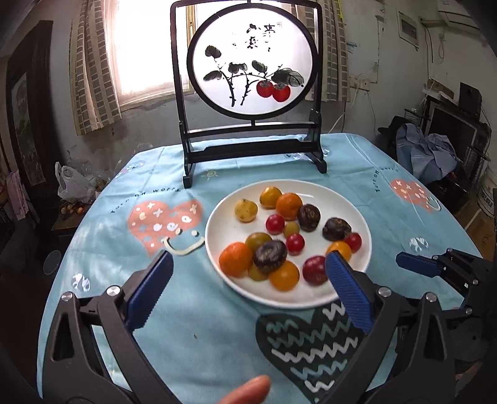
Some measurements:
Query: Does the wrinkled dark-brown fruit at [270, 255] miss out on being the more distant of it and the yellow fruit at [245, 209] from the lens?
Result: yes
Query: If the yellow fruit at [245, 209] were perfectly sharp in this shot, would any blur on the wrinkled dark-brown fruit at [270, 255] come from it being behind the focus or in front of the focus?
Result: in front of the focus
